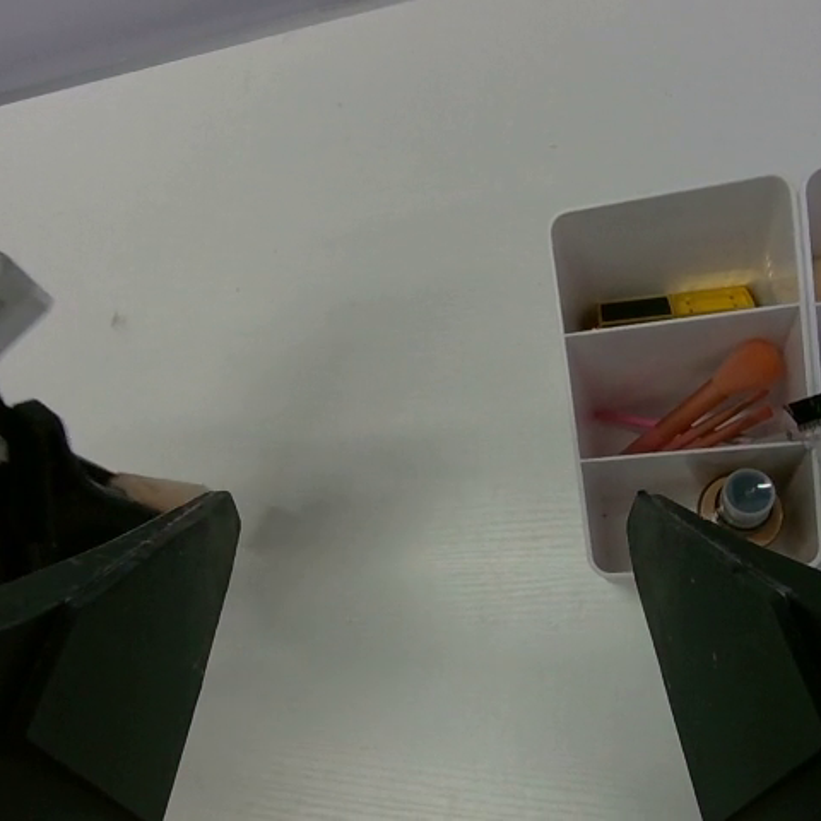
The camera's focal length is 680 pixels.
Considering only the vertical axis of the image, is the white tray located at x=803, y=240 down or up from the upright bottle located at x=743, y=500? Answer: up
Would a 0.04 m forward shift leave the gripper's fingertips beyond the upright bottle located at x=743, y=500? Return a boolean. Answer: false
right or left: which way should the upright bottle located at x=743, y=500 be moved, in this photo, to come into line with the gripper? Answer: left
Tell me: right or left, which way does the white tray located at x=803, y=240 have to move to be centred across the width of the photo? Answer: left
